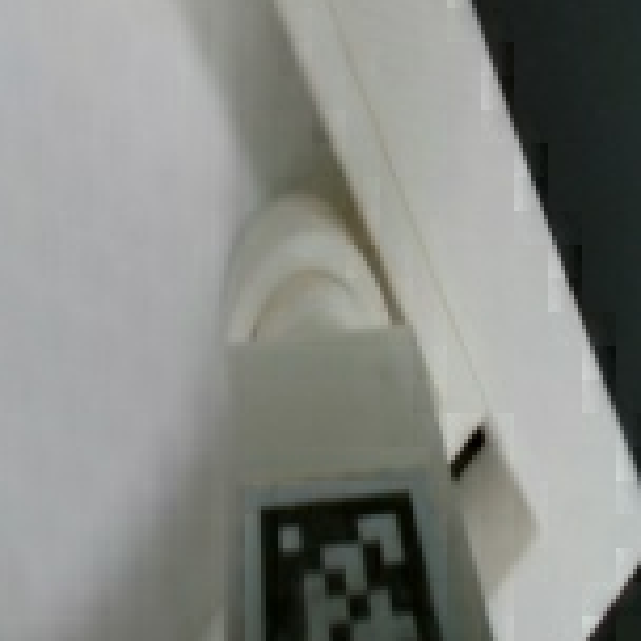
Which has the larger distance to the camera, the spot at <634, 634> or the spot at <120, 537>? The spot at <634, 634>, it's more distant.
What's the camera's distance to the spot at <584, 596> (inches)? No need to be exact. It's about 5 inches away.
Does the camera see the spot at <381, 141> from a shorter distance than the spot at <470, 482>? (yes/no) yes
